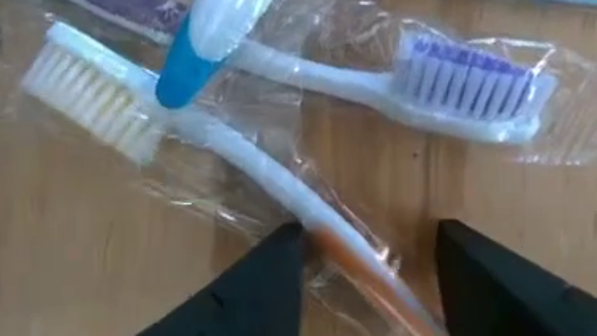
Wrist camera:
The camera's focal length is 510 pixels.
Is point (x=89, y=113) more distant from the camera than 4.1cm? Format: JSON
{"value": true}
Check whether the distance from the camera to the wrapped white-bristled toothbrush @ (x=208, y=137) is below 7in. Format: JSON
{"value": true}
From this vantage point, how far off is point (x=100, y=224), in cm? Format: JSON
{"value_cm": 9.6}
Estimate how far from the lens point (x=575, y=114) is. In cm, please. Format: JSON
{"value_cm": 9.1}
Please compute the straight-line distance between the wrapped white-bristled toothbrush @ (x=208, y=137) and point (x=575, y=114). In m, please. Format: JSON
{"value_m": 0.067}
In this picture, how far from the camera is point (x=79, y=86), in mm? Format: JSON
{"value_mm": 93}
